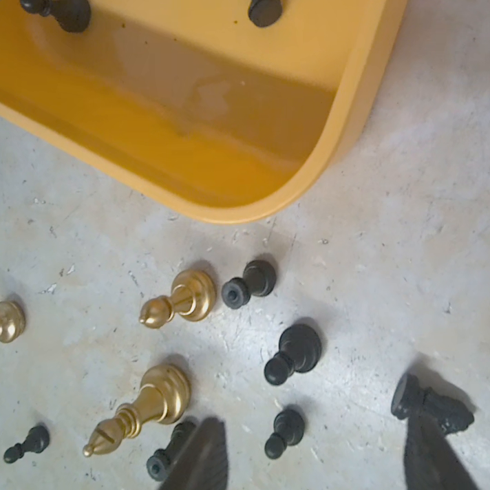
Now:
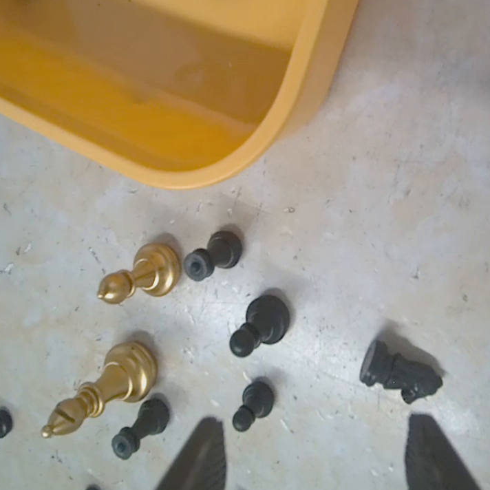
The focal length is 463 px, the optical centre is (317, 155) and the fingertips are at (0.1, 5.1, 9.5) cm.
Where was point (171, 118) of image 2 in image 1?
[212, 152]
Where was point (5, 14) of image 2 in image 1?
[59, 50]
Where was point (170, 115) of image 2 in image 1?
[211, 150]
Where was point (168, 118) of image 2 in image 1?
[210, 152]
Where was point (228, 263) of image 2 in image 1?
[263, 291]
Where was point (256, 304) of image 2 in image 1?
[289, 332]
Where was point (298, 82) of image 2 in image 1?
[339, 127]
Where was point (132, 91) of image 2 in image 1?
[175, 125]
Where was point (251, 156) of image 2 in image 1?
[293, 195]
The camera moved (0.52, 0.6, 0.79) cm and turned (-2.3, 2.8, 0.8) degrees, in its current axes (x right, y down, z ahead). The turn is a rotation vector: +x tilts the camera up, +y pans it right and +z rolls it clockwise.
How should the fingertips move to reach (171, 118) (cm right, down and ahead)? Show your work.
In image 1: (212, 152)
Lens distortion: small
Without the rotation = (212, 152) rotated by (2.3, -2.8, -0.8) degrees = (188, 135)
Disparity in x = 188 - 171 = 17 px
Pixels from centre = 188 - 317 = -129 px
Depth = (focal length * move right - pixels from centre * move ahead) / disparity = (463 * 0.52 - (-129) * 0.79) / 17 = (240.76 - (-101.91)) / 17 = 342.67 / 17 = 20.2 cm
Right of the camera = (x - centre x) * depth / focal length = (171 - 317) * 20.2 / 463 = -6.4 cm
Down from the camera = (y - centre y) * depth / focal length = (118 - 155) * 20.2 / 463 = -1.6 cm
From the fingertips = (right, down, depth) - fingertips = (-6.4, -1.6, 20.2) - (0.1, 5.1, 9.5) = (-6.5, -6.7, 10.7) cm
Would closing now pinch that exact spot? no
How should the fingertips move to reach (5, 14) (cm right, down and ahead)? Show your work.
In image 1: (59, 50)
Lens distortion: small
Without the rotation = (59, 50) rotated by (2.3, -2.8, -0.8) degrees = (24, 31)
Disparity in x = 24 - 5 = 19 px
Pixels from centre = 24 - 317 = -293 px
Depth = (focal length * move right - pixels from centre * move ahead) / disparity = (463 * 0.52 - (-293) * 0.79) / 19 = (240.76 - (-231.47)) / 19 = 472.23 / 19 = 24.9 cm
Right of the camera ~ -16.9 cm
Down from the camera ~ -7.1 cm
From the fingertips = (right, down, depth) - fingertips = (-16.9, -7.1, 24.9) - (0.1, 5.1, 9.5) = (-17.0, -12.2, 15.4) cm
Would closing now pinch that exact spot? no
